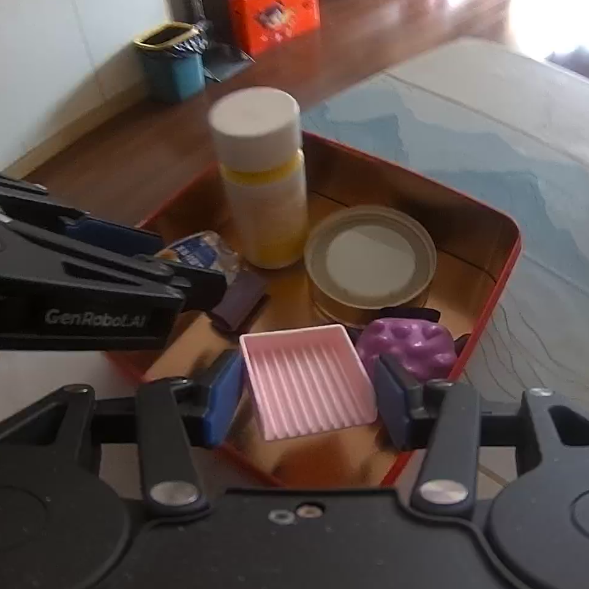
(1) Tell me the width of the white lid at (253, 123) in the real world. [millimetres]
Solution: 42 mm
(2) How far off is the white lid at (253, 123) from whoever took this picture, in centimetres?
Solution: 20.9 cm
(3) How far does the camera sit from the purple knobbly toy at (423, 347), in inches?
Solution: 7.8 in
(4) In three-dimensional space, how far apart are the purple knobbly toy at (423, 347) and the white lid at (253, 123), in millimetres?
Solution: 130 mm
